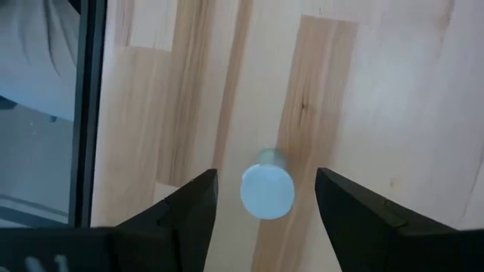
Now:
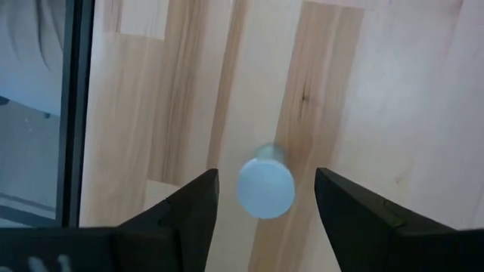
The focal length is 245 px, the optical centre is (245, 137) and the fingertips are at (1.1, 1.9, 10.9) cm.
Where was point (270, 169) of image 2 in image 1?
[271, 173]
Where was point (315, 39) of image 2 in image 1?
[313, 51]
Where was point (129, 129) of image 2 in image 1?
[139, 134]
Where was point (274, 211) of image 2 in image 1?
[276, 212]
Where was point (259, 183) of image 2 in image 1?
[261, 187]
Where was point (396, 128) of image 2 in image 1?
[391, 133]
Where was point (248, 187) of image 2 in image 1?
[251, 190]
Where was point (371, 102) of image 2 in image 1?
[367, 108]
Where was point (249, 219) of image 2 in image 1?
[251, 220]
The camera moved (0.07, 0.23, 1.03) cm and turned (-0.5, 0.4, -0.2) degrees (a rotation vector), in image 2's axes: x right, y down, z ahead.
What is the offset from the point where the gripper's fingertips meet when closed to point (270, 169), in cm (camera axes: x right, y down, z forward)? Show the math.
In image 1: (271, 173)
Lens distortion: small
Corrected for the turn = (271, 173) rotated by (0.5, -0.4, 0.2) degrees = (269, 171)
Parallax in y = 171 − 169 = 2 px, too small to triangulate
Depth by eye ≈ 10.7 cm
Right of the camera = (x − centre x) × depth ÷ focal length = (270 − 245) × 10.7 ÷ 245 = 1.1 cm
Down from the camera = (y − centre y) × depth ÷ focal length = (169 − 137) × 10.7 ÷ 245 = 1.4 cm
From the fingertips = (right, down, depth) − fingertips = (1.1, 1.4, 10.7) − (1.1, 1.9, 10.9) = (0.0, -0.5, -0.2) cm
Between the fingers? yes
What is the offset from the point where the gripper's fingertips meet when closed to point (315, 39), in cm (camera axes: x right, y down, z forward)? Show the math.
In image 1: (313, 51)
Lens distortion: small
Corrected for the turn = (313, 51) rotated by (0.5, -0.4, 0.2) degrees = (312, 49)
Parallax in y = 49 − 39 = 10 px
Pixels from centre = 49 − 137 = -88 px
Depth = (focal length × move down − pixels from centre × move ahead) ÷ parallax = (245 × 0.23 − (-88) × 1.03) ÷ 10 = (56.35 − (-90.64)) ÷ 10 = 146.99 ÷ 10 = 14.7 cm
Right of the camera = (x − centre x) × depth ÷ focal length = (315 − 245) × 14.7 ÷ 245 = 4.2 cm
Down from the camera = (y − centre y) × depth ÷ focal length = (39 − 137) × 14.7 ÷ 245 = -5.9 cm
From the fingertips = (right, down, depth) − fingertips = (4.2, -5.9, 14.7) − (1.1, 1.9, 10.9) = (3.1, -7.8, 3.8) cm
Between the fingers? no
